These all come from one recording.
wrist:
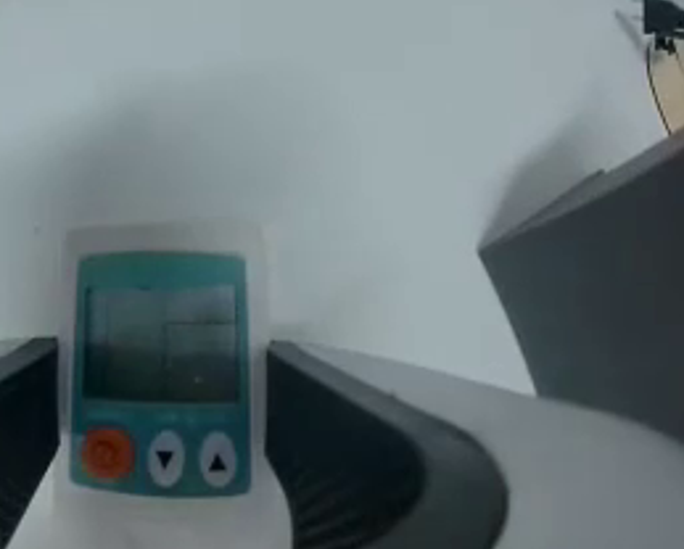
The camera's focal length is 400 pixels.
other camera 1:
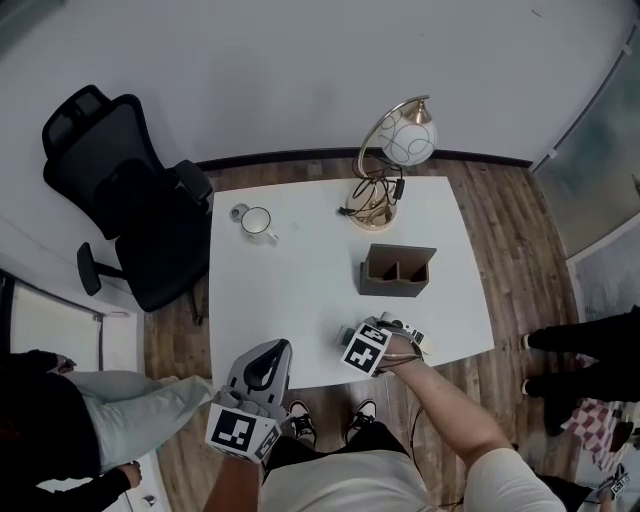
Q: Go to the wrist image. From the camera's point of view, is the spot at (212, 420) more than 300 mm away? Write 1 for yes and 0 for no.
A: 0
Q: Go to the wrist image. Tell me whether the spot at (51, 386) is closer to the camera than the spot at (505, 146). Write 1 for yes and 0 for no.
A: 1
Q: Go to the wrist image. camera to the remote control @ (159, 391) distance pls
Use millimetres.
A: 102 mm
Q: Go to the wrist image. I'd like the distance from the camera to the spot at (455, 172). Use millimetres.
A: 178 mm
